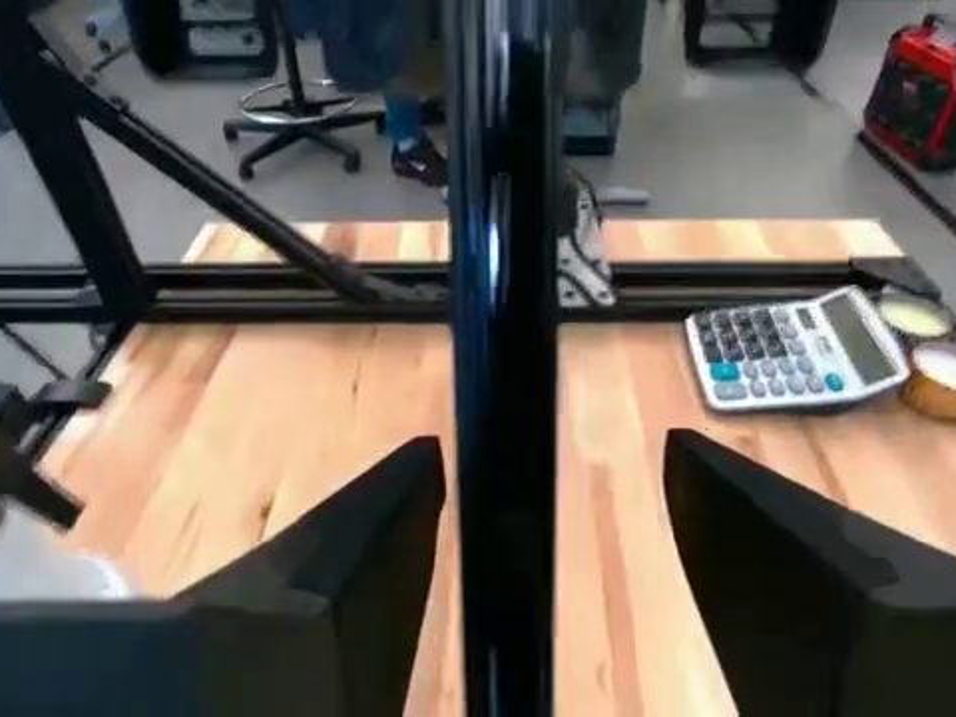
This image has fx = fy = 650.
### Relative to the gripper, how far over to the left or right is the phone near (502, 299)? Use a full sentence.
The TCP must translate sideways to align with the phone, by 0.9 cm left.

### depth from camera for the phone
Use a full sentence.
From where the picture was taken, the phone is about 8.0 cm away.

